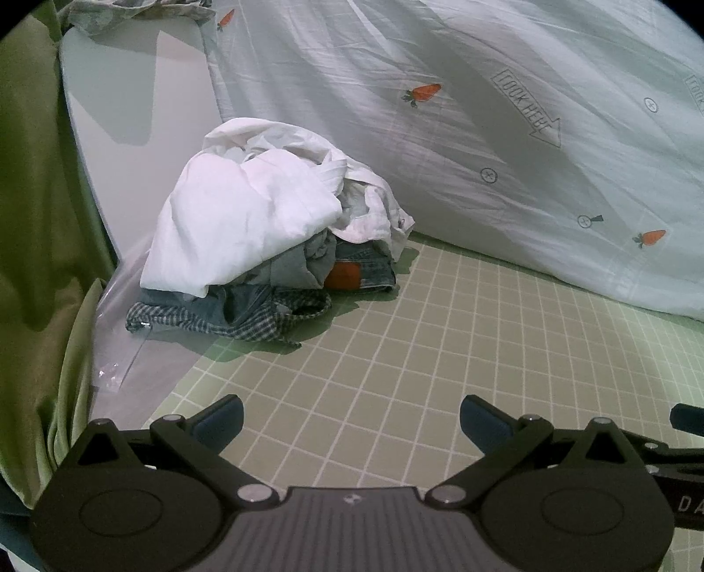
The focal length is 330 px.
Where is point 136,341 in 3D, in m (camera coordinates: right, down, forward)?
(-0.380, 0.034, 0.497)

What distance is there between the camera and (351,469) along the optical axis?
354mm

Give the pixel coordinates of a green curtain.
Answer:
(34, 219)

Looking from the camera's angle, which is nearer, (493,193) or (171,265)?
(171,265)

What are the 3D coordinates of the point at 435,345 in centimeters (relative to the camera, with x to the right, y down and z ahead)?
(12.5, 3.6, 50.4)

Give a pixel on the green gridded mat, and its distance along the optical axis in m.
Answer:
(418, 352), 0.493 m

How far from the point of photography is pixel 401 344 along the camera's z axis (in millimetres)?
504

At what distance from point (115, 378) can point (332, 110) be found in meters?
0.674

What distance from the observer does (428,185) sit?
0.647 m

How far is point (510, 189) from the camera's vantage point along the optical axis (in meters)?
0.576

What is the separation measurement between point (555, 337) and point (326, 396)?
15.90 inches

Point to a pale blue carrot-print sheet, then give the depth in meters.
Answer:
(484,131), 0.529 meters

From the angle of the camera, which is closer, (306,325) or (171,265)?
(171,265)

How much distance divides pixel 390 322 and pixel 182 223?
361 millimetres

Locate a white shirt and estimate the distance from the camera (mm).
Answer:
[237, 219], 426 mm

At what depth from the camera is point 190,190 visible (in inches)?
17.15

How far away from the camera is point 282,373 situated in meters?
0.461

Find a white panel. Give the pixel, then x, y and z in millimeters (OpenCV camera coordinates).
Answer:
(141, 110), at (-470, -468, 517)

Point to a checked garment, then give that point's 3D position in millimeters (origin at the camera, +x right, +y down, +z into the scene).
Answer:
(260,320), at (-138, -1, 481)

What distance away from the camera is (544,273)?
0.669 metres

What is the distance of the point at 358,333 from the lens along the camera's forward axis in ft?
1.724

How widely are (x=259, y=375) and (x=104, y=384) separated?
0.267 metres

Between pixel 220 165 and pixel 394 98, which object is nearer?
pixel 220 165
